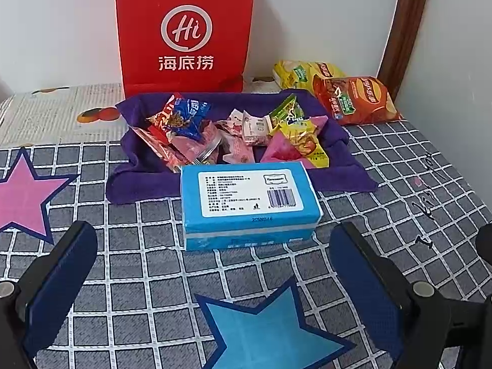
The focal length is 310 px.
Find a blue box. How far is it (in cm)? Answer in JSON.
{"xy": [249, 203], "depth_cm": 33.3}
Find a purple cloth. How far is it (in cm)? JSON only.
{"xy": [138, 183], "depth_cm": 38.3}
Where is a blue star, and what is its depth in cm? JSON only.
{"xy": [264, 349], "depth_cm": 25.0}
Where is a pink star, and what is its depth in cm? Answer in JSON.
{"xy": [15, 198], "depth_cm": 37.2}
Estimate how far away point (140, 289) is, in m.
0.297
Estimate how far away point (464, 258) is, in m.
0.319
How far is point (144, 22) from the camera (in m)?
0.465
